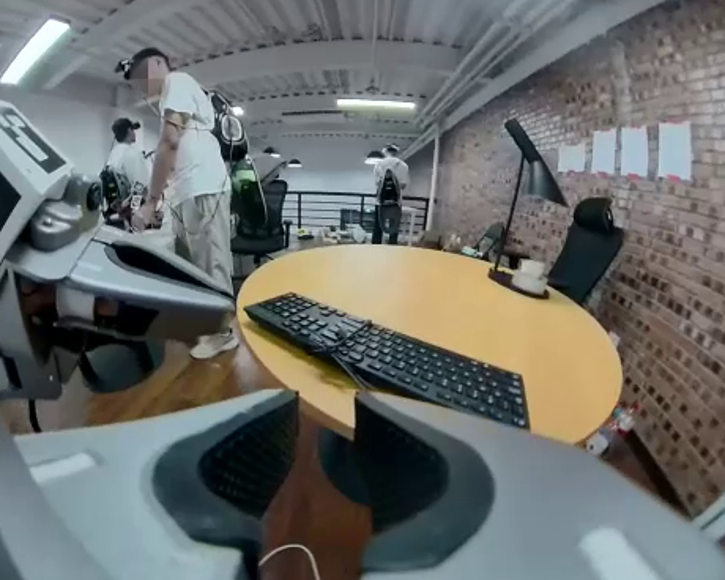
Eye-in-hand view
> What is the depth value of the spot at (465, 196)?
The depth is 339.8cm.
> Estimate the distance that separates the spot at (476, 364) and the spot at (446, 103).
Just about 430.1cm.
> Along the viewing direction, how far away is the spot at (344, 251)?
Maybe 95.3cm.
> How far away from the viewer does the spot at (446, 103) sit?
It's 312.4cm away.
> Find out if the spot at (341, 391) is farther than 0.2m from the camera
Yep.
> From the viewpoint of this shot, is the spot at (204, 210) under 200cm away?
Yep.
